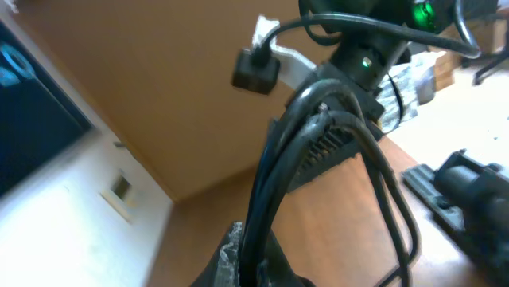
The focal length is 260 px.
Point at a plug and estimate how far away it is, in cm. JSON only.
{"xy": [257, 68], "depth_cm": 23.0}
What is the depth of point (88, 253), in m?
0.620
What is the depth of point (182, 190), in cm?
103.4
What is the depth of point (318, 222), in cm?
61.7
